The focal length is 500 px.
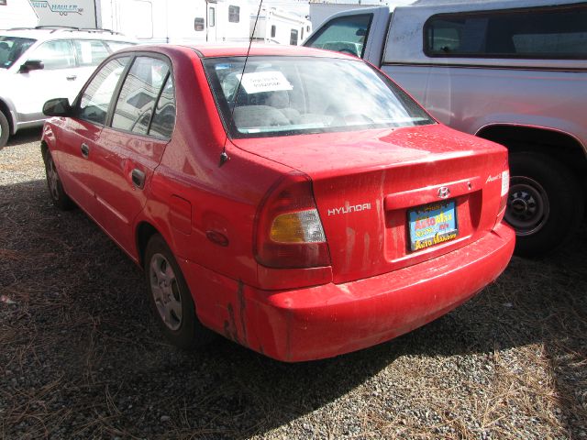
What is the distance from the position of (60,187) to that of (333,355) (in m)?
3.56

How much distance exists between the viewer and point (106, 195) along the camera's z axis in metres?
3.30

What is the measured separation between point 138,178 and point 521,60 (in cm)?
306

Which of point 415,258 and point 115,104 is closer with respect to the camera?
point 415,258

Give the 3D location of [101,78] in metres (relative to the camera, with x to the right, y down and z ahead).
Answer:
(-1.46, -1.08, 3.81)

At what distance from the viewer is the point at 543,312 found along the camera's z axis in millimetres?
3303

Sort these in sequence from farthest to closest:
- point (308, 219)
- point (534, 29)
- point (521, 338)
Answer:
point (534, 29) → point (521, 338) → point (308, 219)

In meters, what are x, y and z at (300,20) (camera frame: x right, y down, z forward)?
(0.29, -8.34, 20.95)

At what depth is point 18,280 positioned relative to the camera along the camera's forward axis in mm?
3451

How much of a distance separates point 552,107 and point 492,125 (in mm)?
455

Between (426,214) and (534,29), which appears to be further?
(534,29)

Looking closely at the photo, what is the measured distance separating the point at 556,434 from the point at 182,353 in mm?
1865

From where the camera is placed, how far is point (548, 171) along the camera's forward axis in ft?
12.5

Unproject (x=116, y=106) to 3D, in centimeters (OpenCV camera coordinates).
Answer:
(-116, -74, 329)

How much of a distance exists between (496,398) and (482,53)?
9.56 ft

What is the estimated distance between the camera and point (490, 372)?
2664mm

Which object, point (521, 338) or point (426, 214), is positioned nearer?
point (426, 214)

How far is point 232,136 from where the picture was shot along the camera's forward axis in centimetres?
231

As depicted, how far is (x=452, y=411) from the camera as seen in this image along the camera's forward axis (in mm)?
2381

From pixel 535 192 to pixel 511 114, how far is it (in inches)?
25.1

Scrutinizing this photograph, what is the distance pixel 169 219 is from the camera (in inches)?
95.7

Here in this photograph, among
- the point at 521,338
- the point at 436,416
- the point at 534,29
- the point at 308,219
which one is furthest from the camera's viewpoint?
the point at 534,29

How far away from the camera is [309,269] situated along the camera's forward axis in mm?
1986
